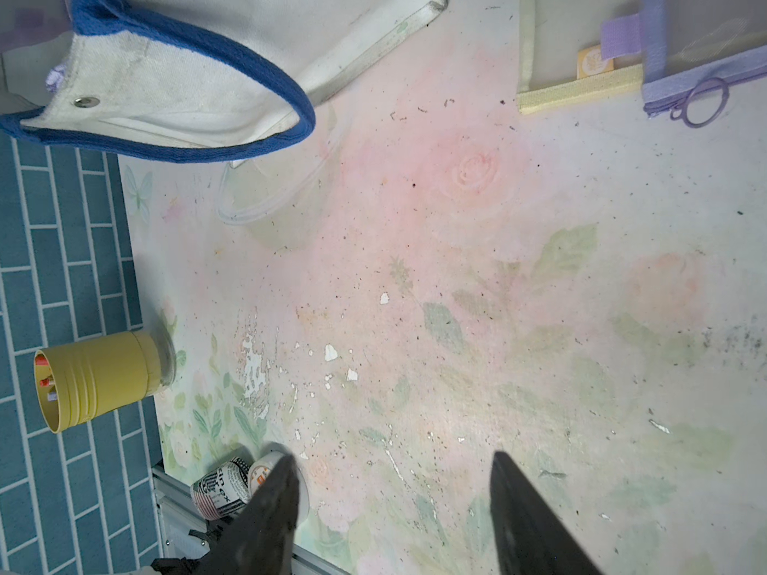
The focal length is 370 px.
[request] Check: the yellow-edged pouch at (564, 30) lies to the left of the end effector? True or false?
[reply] False
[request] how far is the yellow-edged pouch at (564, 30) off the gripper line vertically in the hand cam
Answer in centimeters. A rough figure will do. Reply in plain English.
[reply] On the wrist cam picture, the yellow-edged pouch at (564, 30) is away from where the fingers aim, vertically, by 10 cm up.
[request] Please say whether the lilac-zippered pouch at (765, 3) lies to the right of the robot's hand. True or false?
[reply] True
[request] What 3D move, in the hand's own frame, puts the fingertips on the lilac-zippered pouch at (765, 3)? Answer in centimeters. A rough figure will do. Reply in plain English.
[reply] In the end effector's own frame, reaching the lilac-zippered pouch at (765, 3) takes a move of 20 cm right, 11 cm up and 17 cm forward.
